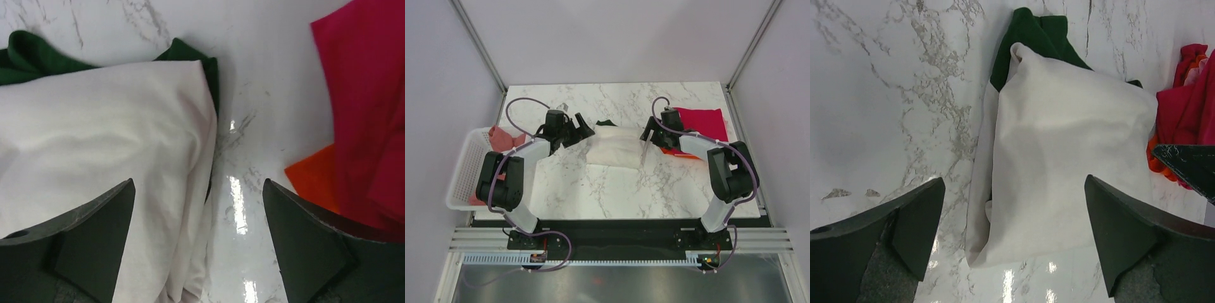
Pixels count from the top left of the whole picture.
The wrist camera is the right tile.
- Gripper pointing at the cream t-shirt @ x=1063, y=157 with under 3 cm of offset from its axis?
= No
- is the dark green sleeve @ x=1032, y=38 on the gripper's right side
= Yes
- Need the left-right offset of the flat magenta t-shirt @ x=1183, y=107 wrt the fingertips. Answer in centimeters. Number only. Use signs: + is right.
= +26.9
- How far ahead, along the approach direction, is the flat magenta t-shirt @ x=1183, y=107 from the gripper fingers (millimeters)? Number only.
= 223
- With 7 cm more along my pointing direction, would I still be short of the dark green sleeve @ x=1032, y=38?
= Yes
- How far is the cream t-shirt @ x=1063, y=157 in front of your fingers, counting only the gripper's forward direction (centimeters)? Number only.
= 5.5
